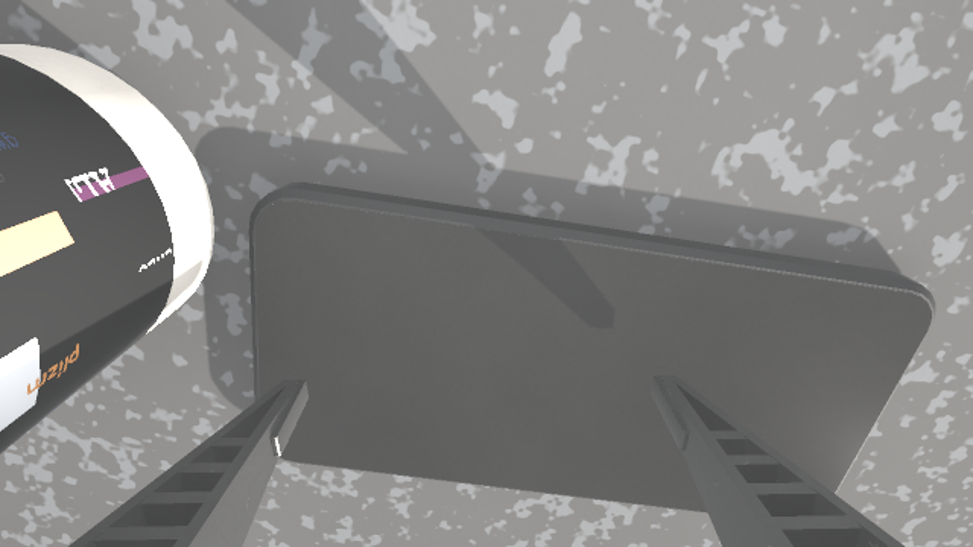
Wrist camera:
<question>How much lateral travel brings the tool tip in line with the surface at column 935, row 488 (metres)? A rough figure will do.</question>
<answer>Right 0.12 metres.</answer>
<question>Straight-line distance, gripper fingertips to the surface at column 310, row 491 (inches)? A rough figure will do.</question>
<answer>3 inches.</answer>
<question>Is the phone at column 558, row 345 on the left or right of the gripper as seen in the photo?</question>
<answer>Right.</answer>
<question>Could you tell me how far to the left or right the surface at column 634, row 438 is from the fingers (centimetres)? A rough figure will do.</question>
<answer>Right 4 centimetres.</answer>
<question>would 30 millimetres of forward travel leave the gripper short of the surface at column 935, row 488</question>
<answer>No.</answer>
